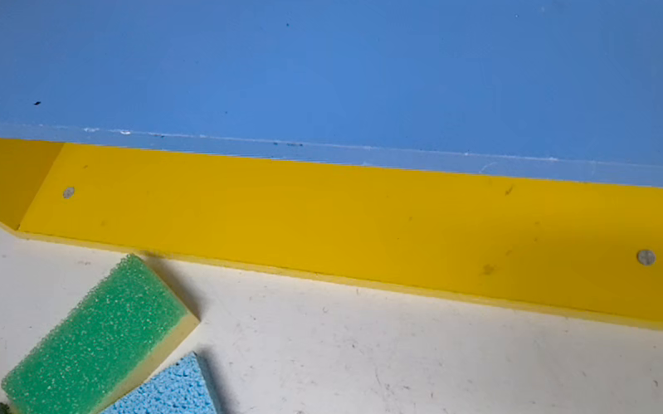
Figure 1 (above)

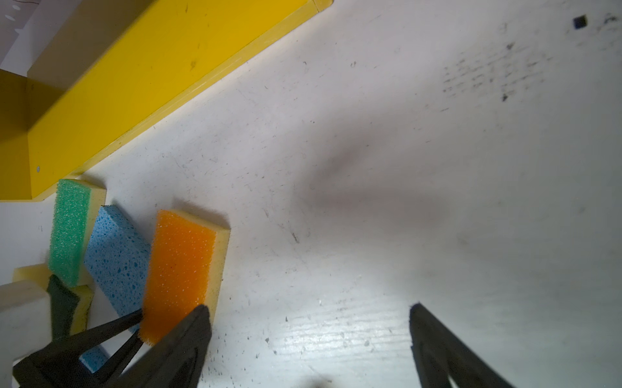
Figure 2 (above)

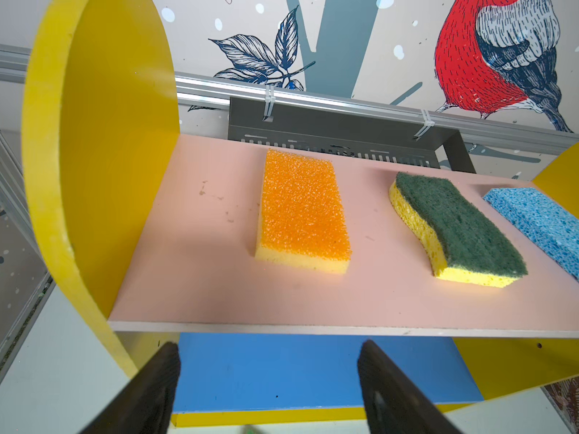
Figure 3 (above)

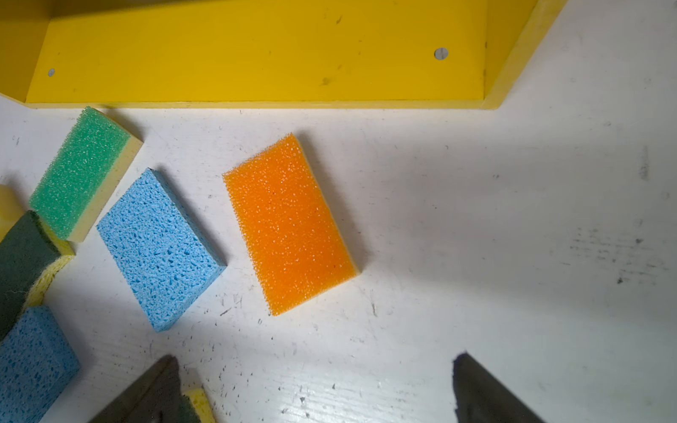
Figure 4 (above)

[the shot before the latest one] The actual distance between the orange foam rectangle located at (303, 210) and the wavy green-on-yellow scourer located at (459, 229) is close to 13.7 centimetres.
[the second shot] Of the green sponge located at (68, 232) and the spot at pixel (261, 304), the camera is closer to the spot at pixel (261, 304).
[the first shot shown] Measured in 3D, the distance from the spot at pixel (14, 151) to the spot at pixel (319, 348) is 29.0 centimetres.
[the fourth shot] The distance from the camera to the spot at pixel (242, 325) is 22.8 centimetres.
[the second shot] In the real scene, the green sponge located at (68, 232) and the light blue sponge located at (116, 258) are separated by 9.6 centimetres, point to point.
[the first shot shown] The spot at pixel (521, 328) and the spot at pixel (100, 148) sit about 36.2 centimetres from each other.
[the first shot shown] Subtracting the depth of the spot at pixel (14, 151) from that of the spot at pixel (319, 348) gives -12.4 centimetres.
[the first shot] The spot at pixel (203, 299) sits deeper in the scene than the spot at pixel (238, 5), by 9.5 centimetres.
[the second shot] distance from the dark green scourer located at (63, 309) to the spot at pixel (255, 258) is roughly 28.1 centimetres
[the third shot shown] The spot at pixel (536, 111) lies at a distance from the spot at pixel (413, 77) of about 27.9 centimetres.
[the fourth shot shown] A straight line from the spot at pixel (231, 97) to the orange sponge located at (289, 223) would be 12.8 centimetres long.
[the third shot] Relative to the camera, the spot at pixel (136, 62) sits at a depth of 13.7 centimetres.
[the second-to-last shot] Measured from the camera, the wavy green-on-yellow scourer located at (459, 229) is 22.3 centimetres away.
